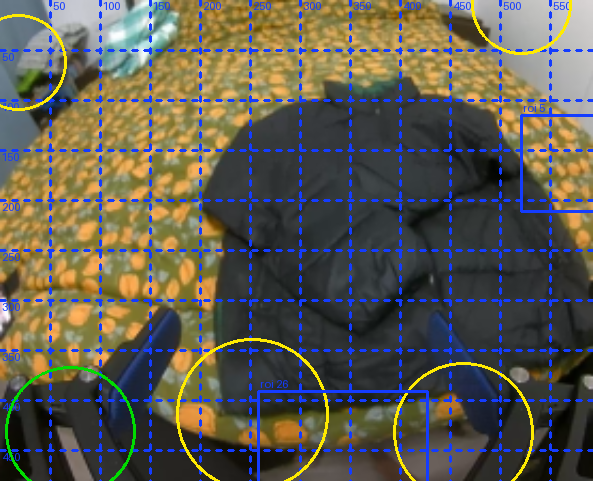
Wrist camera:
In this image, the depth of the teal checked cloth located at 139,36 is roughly 42.3 in.
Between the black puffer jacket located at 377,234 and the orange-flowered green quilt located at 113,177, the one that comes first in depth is the black puffer jacket.
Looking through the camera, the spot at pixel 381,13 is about 40.2 in away.
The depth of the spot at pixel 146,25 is 42.1 in.
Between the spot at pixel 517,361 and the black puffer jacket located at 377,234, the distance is 8.6 in.
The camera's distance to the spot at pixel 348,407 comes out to 10.6 in.
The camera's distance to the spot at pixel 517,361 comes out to 9.0 in.
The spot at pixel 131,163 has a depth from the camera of 23.1 in.
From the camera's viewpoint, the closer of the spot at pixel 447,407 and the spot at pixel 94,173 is the spot at pixel 447,407.
